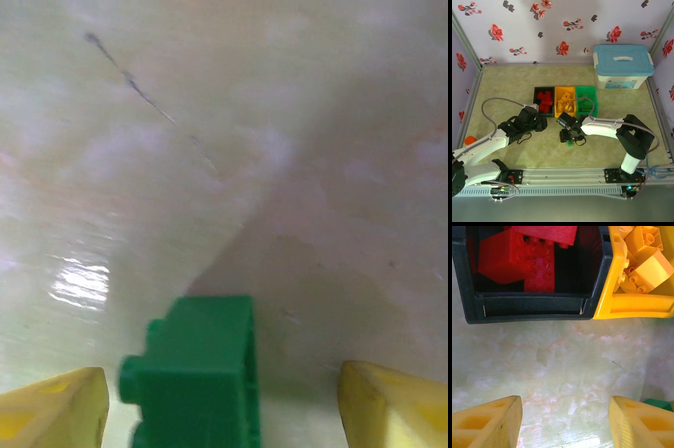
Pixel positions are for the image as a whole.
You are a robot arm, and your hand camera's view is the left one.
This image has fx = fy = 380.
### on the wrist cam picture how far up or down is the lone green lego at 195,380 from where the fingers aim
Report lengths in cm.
up 2.2 cm

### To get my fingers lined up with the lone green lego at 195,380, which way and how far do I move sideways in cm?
left 0.5 cm

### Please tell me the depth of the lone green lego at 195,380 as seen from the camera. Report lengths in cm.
roughly 6.5 cm

